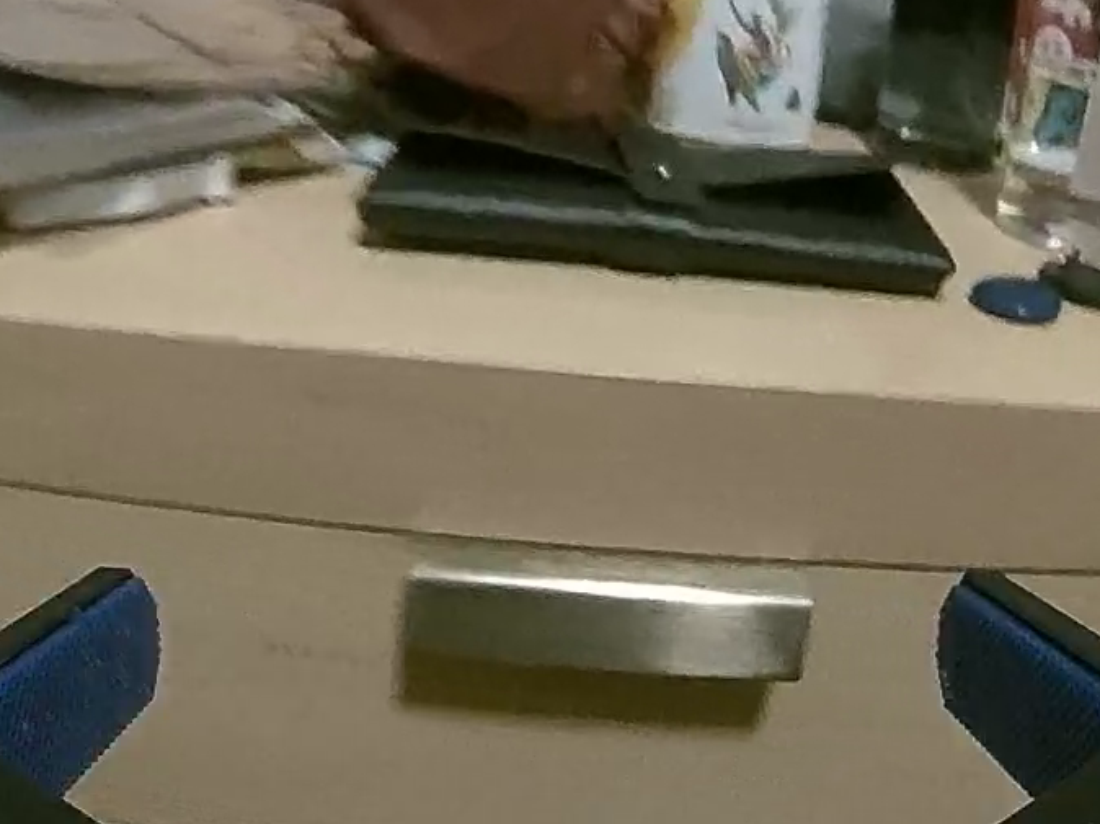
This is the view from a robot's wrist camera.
Q1. How long is the metal drawer handle at (x=606, y=625) please?
A1. 96mm.

Q2. For this image, determine the depth of the metal drawer handle at (x=606, y=625).
A2. 279mm.

